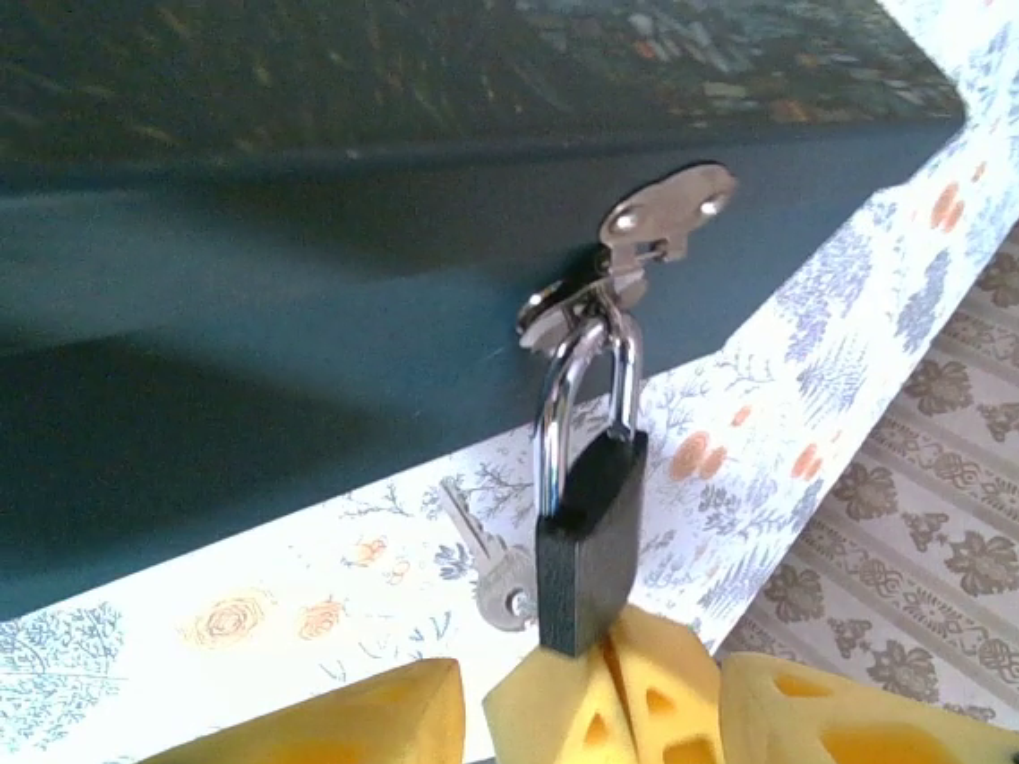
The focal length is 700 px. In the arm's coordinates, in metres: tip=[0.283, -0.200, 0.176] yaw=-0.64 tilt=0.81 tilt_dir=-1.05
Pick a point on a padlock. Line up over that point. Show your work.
Padlock: pixel (590, 537)
Going straight down, the gripper lands at: (152, 266)
Offset right in the image: about 0.017 m
Offset up in the image: about 0.002 m
Image right, in the arm's axes = (cos(yaw), sin(yaw)) = (cos(-0.64), sin(-0.64)) = (0.802, -0.597)
Image up, in the arm's axes = (-sin(yaw), cos(yaw)) = (0.597, 0.802)
Move = offset right * image right + offset up * image up = 0.017 * (0.802, -0.597) + 0.002 * (0.597, 0.802) = (0.015, -0.009) m
New position = tip + move = (0.283, -0.200) + (0.015, -0.009) = (0.298, -0.209) m
Distance to move = sqrt(0.015^2 + (-0.009)^2) = 0.017 m
Already lined up (within 0.02 m)? 0.017 < 0.02, so yes
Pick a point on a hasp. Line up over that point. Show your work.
Hasp: pixel (645, 224)
Going straight down, the gripper lands at: (152, 266)
Offset right in the image: about 0.033 m
Offset up in the image: about 0.047 m
Image right, in the arm's axes = (cos(yaw), sin(yaw)) = (cos(-0.64), sin(-0.64)) = (0.802, -0.597)
Image up, in the arm's axes = (-sin(yaw), cos(yaw)) = (0.597, 0.802)
Move = offset right * image right + offset up * image up = 0.033 * (0.802, -0.597) + 0.047 * (0.597, 0.802) = (0.055, 0.018) m
New position = tip + move = (0.283, -0.200) + (0.055, 0.018) = (0.338, -0.182) m
Distance to move = sqrt(0.055^2 + 0.018^2) = 0.058 m
Already lined up (within 0.02 m)? 0.058 >= 0.02, so no
